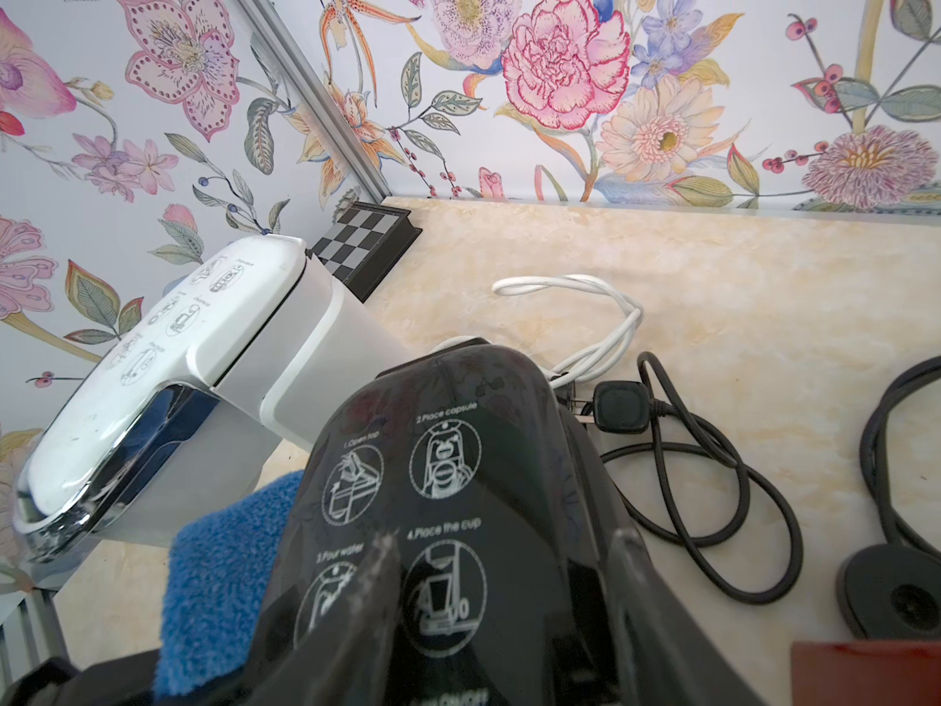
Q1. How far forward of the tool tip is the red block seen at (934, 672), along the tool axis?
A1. about 0.7 centimeters

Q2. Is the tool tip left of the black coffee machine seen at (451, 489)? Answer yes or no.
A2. no

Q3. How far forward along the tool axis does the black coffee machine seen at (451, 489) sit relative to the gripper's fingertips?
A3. about 1.3 centimeters

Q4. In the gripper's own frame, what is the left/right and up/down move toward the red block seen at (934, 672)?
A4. 13.7 centimeters to the right; 5.7 centimeters down

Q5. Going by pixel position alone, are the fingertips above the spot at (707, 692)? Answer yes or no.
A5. yes

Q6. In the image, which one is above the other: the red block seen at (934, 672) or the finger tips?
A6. the finger tips

